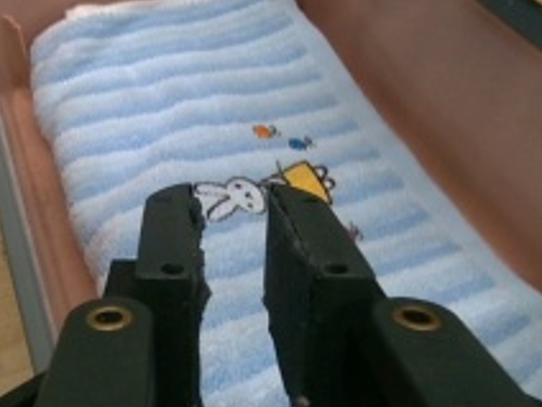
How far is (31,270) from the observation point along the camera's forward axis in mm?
114

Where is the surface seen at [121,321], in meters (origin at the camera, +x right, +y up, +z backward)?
(-0.019, -0.015, -0.068)

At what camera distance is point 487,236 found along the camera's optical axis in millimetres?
254

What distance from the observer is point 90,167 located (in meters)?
0.217

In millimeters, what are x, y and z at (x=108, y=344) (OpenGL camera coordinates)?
(-19, -17, -63)

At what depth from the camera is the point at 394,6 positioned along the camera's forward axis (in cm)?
26.9

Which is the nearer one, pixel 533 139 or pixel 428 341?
pixel 428 341

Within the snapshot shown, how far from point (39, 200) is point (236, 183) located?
0.281 ft

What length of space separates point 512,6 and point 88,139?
0.559 ft

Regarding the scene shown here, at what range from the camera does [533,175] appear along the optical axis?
22.8 centimetres

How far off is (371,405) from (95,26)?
0.239 m

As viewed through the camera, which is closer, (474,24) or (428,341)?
(428,341)

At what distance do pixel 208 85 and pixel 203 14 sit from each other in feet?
0.163

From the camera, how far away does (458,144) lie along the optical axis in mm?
256

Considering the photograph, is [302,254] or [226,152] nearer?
[302,254]

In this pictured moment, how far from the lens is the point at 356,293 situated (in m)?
0.078

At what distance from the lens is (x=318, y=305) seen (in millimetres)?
78

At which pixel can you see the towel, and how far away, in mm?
(208, 124), 246 mm
